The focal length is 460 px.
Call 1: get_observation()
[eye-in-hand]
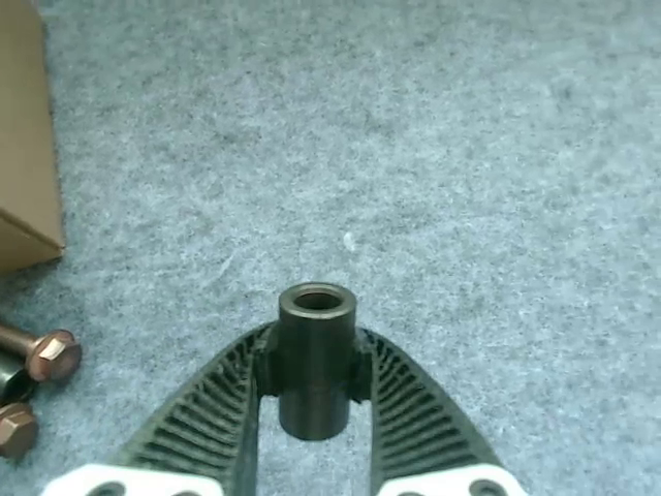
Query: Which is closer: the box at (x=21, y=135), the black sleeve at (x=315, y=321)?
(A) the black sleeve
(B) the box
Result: A
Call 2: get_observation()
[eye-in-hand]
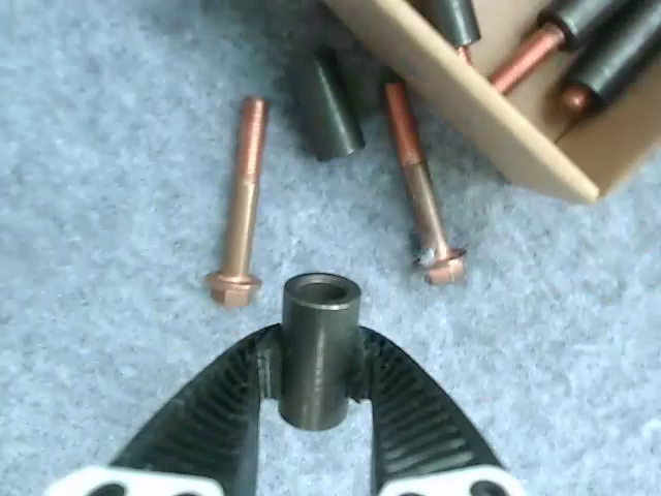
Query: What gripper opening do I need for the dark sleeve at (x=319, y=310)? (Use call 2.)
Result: 1.8 cm.
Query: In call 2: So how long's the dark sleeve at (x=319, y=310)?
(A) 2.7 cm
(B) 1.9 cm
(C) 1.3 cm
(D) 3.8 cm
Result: D
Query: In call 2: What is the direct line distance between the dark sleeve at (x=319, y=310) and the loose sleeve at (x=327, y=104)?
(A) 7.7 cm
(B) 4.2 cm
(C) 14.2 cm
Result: A
